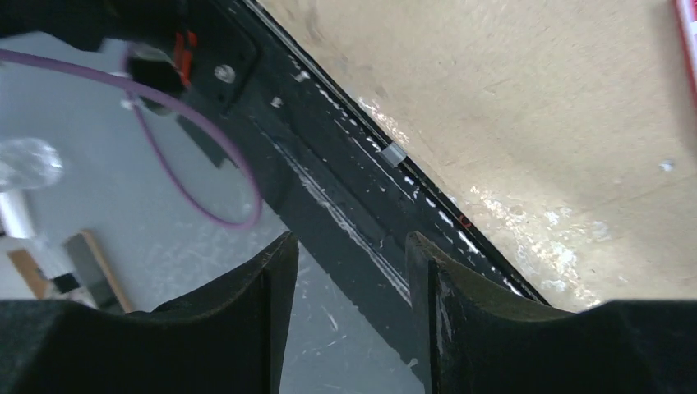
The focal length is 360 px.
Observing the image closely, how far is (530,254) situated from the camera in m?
0.223

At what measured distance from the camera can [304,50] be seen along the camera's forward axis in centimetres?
26.0

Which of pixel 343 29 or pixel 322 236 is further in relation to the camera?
pixel 322 236

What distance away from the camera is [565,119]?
195 mm

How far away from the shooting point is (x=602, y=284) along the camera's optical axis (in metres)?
0.208

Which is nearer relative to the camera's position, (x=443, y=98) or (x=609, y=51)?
(x=609, y=51)

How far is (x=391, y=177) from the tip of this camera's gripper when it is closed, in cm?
11.0

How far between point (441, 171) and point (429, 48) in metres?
0.077

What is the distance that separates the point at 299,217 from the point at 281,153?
55mm

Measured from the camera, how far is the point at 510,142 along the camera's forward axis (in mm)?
211

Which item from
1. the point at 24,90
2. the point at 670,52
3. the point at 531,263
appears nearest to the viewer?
the point at 670,52

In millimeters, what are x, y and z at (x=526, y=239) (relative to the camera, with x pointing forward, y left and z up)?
(222, -107, -23)

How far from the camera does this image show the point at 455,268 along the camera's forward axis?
104 millimetres

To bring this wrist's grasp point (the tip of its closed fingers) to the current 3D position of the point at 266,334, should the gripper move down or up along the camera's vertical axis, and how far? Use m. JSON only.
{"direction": "down", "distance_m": 0.021}

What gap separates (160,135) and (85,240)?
0.252m

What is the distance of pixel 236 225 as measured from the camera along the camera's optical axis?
1.102 ft

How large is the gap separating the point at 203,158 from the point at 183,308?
288mm

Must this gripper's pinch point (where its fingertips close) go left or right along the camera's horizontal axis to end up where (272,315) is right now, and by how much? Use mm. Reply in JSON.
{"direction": "left", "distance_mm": 23}

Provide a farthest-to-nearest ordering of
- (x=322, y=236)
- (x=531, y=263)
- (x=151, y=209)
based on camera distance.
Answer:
1. (x=151, y=209)
2. (x=322, y=236)
3. (x=531, y=263)

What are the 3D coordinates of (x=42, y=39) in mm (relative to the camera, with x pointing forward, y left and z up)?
(409, 362, 189)

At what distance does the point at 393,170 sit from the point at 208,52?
18.3 cm

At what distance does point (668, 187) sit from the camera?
0.594ft

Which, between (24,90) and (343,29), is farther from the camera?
(24,90)

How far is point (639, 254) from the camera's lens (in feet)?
0.641

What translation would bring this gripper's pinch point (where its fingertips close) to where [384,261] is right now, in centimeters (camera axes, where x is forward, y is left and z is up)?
(12.0, -2.3, -2.9)

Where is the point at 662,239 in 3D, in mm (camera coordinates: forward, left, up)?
(188, -164, -19)

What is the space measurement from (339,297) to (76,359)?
27.0cm
